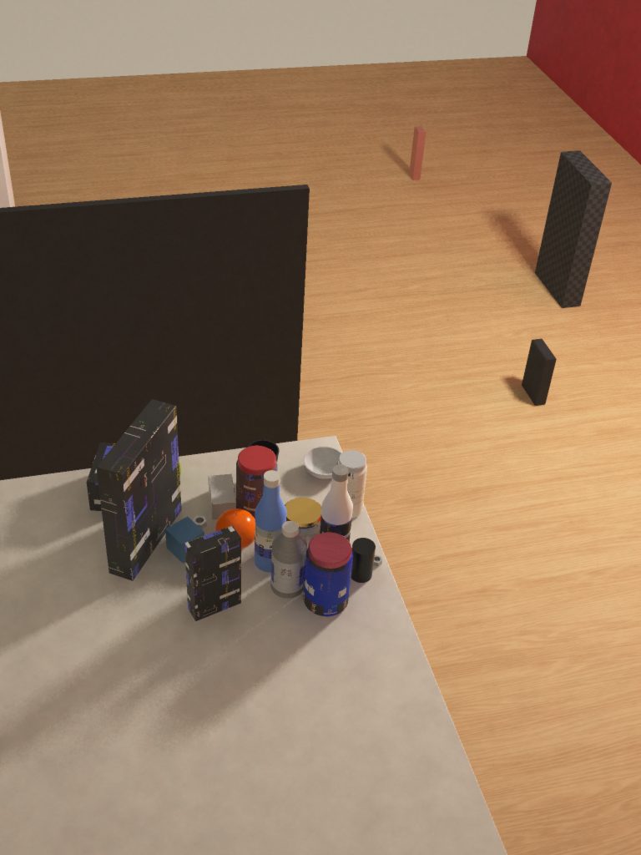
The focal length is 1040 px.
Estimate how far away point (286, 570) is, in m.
1.933
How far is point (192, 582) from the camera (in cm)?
186.8
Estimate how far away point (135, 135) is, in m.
5.496
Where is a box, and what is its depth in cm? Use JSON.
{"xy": [140, 488], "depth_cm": 191.0}
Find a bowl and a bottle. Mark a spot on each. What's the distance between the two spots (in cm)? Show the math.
Bowl: pixel (321, 461), depth ≈ 227.8 cm
Bottle: pixel (288, 562), depth ≈ 191.8 cm
Difference across the image ≈ 18.6 cm
Depth difference = 227.8 - 191.8 = 36.0 cm
Total distance = √(difference across the image² + depth difference²) = √(18.6² + 36.0²) = 40.5 cm
